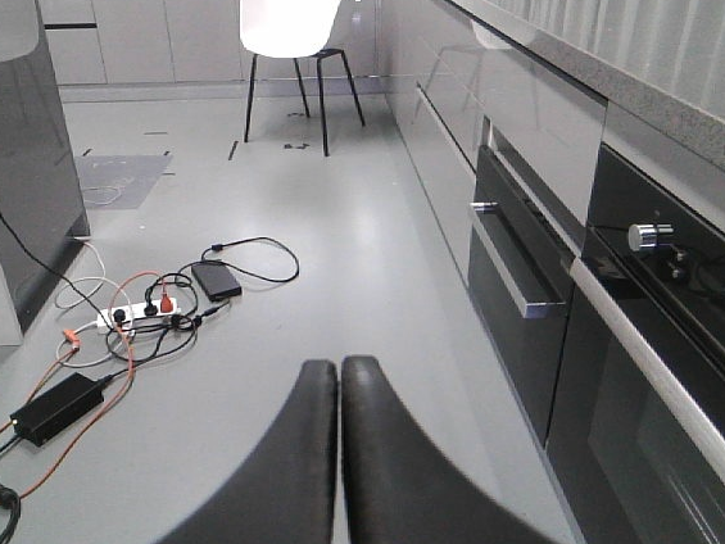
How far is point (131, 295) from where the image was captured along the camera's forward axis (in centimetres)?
187.2

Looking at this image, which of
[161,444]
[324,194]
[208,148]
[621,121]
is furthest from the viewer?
[208,148]

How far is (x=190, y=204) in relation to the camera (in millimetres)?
2430

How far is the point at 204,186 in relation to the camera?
2.585m

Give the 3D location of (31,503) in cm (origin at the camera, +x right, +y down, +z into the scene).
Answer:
(-63.9, 44.7, 123.1)

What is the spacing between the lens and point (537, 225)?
44.89 inches

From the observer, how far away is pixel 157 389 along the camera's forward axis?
4.973ft

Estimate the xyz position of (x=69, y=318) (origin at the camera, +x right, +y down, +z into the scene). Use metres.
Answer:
(-0.819, 0.131, 1.759)

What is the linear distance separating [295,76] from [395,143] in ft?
3.311

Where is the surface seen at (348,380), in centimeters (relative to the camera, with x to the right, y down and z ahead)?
(-0.2, 1.8, 10.6)

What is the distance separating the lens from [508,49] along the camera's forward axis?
1.195m

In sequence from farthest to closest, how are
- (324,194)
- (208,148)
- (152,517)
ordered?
(208,148) > (324,194) > (152,517)

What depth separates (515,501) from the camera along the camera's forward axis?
125.3cm

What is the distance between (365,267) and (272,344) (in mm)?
473

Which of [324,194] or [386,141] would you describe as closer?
[324,194]

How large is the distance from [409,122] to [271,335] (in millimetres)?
1302

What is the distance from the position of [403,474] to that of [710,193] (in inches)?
25.17

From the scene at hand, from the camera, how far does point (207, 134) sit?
316.9 cm

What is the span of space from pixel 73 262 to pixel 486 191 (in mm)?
1364

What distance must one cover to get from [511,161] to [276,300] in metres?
0.857

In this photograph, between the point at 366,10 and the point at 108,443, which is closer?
the point at 108,443

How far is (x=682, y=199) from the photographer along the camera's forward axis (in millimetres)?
670

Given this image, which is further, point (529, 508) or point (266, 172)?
point (266, 172)
